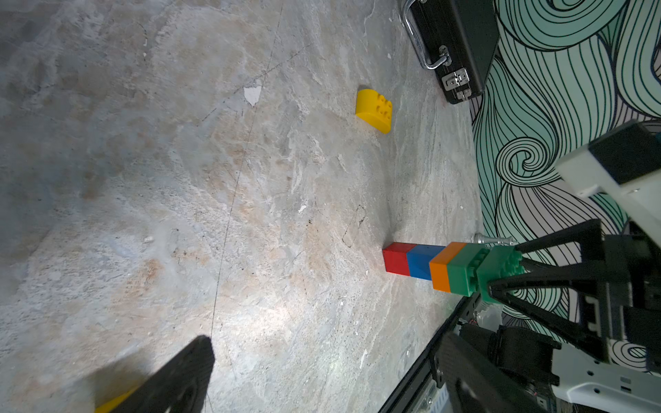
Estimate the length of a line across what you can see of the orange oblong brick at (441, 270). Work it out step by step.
Physical size ≈ 6.2 cm
Endpoints: (436, 289), (451, 242)
Apparent size = √((451 - 436)² + (289 - 242)²) = 49 px
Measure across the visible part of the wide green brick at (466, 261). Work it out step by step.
Physical size ≈ 6.1 cm
Endpoints: (457, 293), (472, 243)
Apparent size = √((472 - 457)² + (293 - 243)²) = 52 px
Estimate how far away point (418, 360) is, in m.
0.390
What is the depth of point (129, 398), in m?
0.063
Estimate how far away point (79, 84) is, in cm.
14.6
